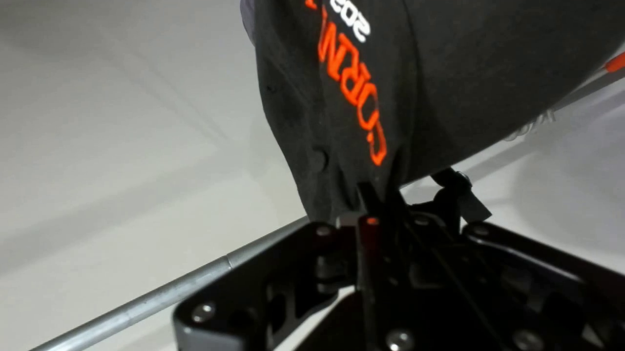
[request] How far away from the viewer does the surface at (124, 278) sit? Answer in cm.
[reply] About 60.8 centimetres.
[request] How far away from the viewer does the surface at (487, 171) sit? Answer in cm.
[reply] About 72.2 centimetres.
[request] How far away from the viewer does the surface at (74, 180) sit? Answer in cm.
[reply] About 70.3 centimetres.
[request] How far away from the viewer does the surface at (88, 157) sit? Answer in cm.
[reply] About 73.7 centimetres.
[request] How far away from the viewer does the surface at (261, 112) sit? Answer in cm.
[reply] About 83.1 centimetres.
